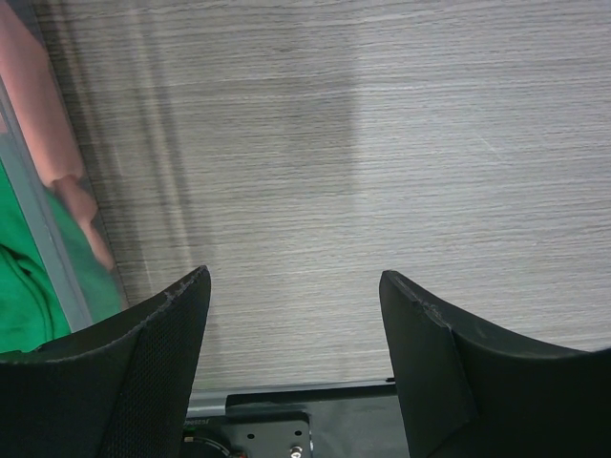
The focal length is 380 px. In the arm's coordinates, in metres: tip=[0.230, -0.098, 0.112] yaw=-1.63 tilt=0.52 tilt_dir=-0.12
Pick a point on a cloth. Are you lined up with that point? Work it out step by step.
Cloth: pixel (32, 320)
Spot straight below the gripper: (293, 203)
Error right in the image ~ -0.157 m
Error up in the image ~ -0.059 m
Image right, in the arm's axes = (cos(yaw), sin(yaw)) = (cos(-1.63), sin(-1.63)) = (-0.059, -0.998)
Image up, in the arm's axes = (-sin(yaw), cos(yaw)) = (0.998, -0.059)
Move = error right * image right + error up * image up = -0.157 * (-0.059, -0.998) + (-0.059) * (0.998, -0.059) = (-0.050, 0.160) m
Target = tip + move = (0.230, -0.098) + (-0.050, 0.160) = (0.180, 0.062) m
Length of the move = sqrt((-0.050)**2 + 0.160**2) = 0.168 m
Lined up (within 0.02 m)? 0.168 >= 0.02, so no
